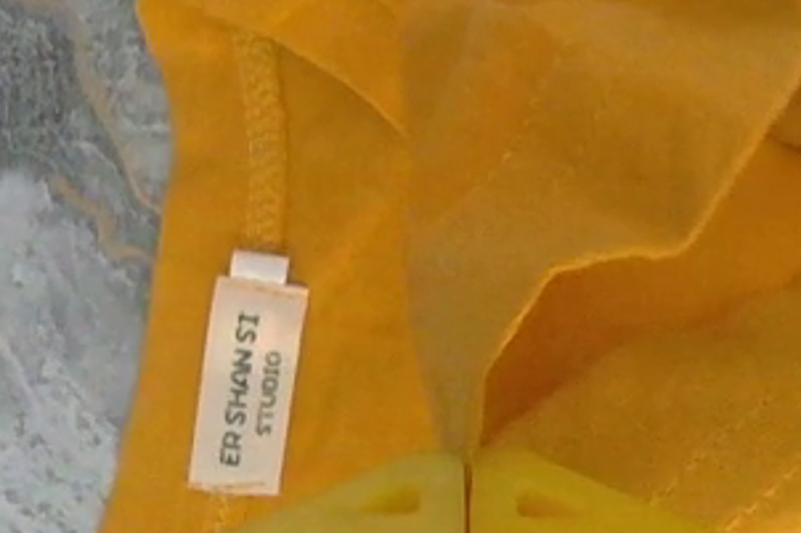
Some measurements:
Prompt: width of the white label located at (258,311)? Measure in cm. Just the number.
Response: 1.6

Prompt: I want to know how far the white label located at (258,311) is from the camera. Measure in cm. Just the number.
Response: 18.7

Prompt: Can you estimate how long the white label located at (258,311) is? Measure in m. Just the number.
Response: 0.045

